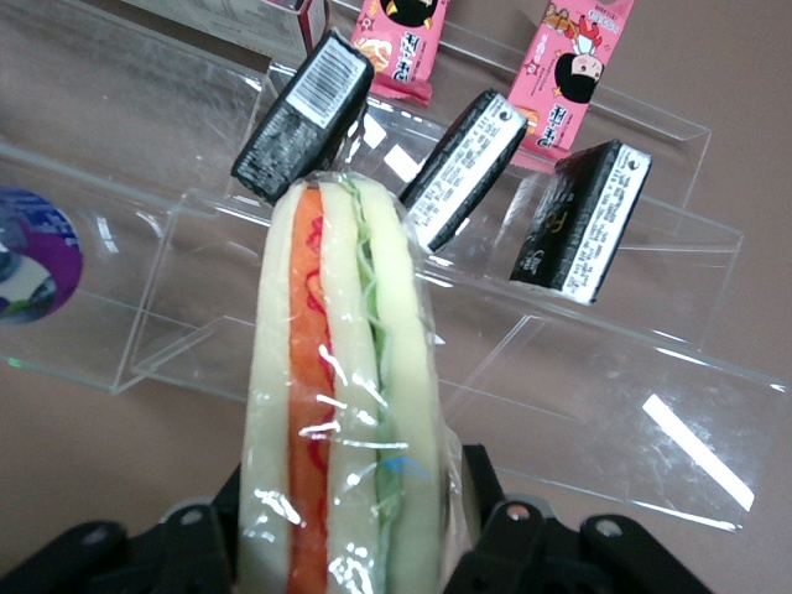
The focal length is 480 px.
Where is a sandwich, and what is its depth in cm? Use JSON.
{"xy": [344, 489], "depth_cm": 11.9}
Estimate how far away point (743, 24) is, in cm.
36.7
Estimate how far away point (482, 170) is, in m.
0.21
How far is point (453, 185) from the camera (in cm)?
20.7
